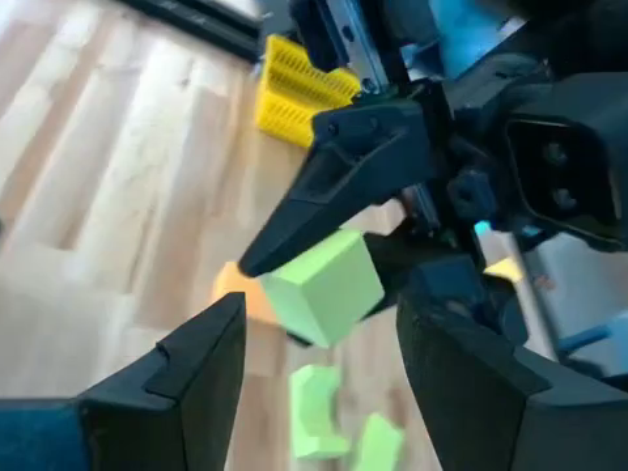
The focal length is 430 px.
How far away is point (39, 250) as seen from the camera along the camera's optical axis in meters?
0.288

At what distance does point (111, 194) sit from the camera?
1.123 feet

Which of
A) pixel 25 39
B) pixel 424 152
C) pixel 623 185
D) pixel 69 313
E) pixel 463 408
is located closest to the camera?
pixel 463 408

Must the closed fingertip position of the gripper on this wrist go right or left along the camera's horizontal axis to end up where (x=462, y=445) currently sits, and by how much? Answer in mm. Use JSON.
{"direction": "right", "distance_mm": 23}

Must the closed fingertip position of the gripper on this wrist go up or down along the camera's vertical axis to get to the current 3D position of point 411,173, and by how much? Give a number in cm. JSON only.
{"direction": "up", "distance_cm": 4.4}

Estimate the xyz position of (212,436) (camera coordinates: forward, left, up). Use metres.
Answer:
(0.072, 0.018, -0.035)

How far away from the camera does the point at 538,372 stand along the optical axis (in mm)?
66

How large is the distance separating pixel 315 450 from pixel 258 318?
0.109m

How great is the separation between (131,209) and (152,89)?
0.158 metres

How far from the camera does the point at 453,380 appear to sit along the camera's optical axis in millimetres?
79

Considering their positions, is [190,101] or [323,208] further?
[190,101]

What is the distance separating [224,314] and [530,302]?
1.920ft

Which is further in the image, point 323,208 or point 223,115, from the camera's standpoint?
point 223,115

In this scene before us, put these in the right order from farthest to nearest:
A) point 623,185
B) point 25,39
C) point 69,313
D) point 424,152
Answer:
point 25,39
point 69,313
point 424,152
point 623,185

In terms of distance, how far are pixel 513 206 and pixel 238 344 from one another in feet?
0.448

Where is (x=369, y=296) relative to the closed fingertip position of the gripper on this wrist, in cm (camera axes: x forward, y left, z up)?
(5.2, -1.7, -0.3)

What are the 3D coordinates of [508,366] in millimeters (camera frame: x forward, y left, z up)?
(68, -30, -21)

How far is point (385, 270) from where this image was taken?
7.35 inches

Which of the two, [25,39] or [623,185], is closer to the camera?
[623,185]

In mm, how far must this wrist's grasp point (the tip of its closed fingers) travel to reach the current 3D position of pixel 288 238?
51

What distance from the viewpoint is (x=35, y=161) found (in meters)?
0.322

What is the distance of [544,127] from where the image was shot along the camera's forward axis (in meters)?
0.148

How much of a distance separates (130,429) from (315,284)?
106mm

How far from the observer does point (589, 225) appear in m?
0.155

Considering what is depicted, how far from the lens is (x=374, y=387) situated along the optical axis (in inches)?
14.87

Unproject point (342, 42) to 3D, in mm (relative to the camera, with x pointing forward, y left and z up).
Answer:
(179, -12, 81)

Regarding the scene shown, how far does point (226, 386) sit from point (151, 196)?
313 mm
